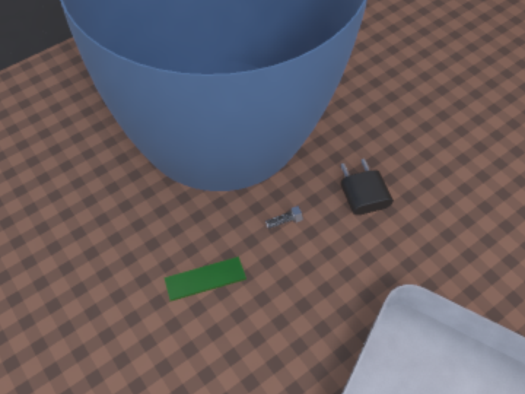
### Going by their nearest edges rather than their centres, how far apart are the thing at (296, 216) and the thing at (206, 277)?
1.3 in.

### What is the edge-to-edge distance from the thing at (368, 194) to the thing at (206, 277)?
4.0 in.

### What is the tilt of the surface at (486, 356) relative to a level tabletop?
0 deg.

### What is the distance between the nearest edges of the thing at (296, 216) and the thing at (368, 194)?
1.6 in.

